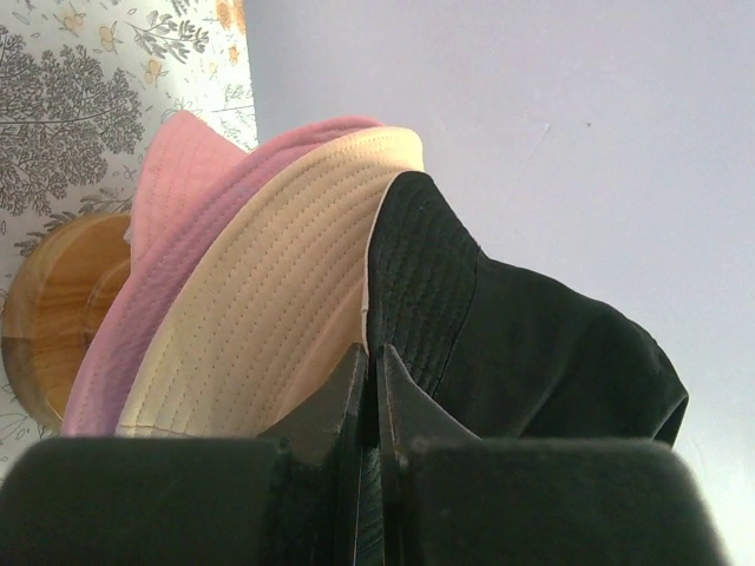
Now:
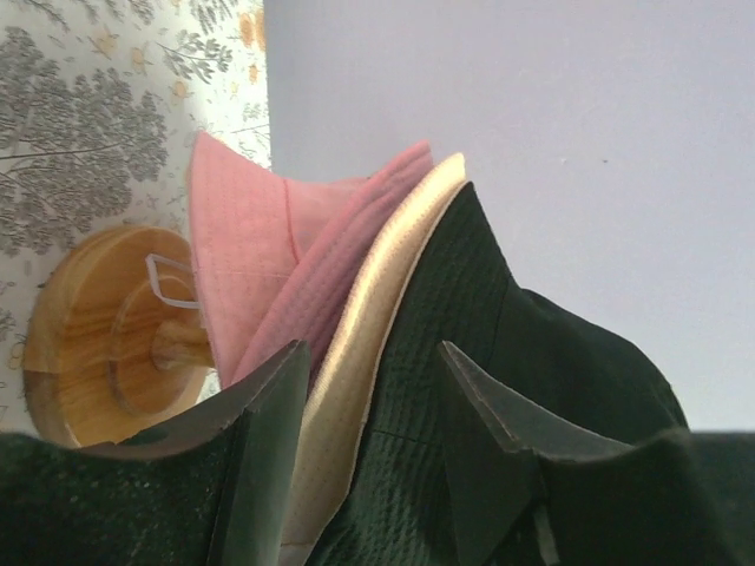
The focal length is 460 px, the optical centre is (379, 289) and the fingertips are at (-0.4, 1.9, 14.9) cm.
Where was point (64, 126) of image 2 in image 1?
[33, 98]
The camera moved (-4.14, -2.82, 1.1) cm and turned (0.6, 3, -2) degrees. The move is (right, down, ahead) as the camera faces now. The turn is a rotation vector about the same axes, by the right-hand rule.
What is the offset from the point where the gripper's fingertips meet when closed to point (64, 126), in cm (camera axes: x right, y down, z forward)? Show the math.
Same point in image 1: (33, 98)
Lens distortion: small
Corrected for the turn = (33, 98) rotated by (-0.6, -3, 2) degrees = (3, 83)
Parallax in x = 3 − 64 = -61 px
Pixels from centre = 3 − 379 = -376 px
Depth = (focal length × move right − pixels from centre × move ahead) / parallax = (460 × (-4.14) − (-376) × 1.1) / (-61) = (-1904.4 − (-413.6)) / (-61) = -1490.8 / (-61) = 24.4 cm
Right of the camera ≈ -17.0 cm
Down from the camera ≈ -8.8 cm
Offset = (right, down, depth) − fingertips = (-17.0, -8.8, 24.4) − (-0.4, 1.9, 14.9) = (-16.6, -10.7, 9.5) cm
Between the fingers? no
